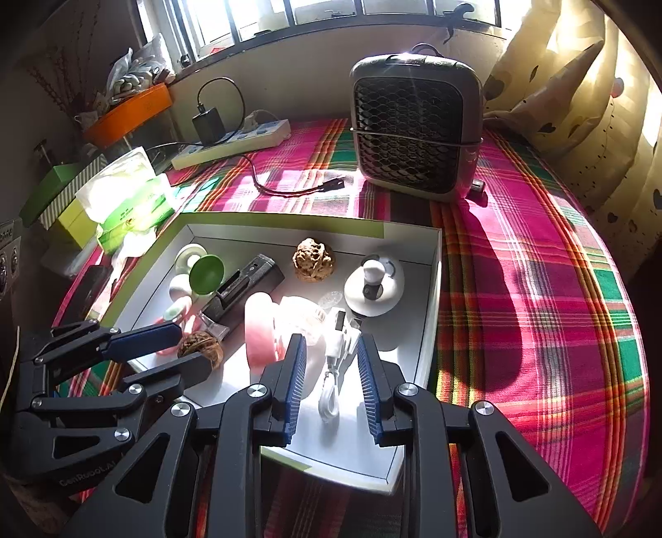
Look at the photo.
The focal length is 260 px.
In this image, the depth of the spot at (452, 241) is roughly 18.6 centimeters.
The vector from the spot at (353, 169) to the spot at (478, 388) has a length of 25.8 centimeters.
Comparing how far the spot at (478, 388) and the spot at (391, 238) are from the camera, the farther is the spot at (391, 238).
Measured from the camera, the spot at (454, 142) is 15.8 centimeters away.
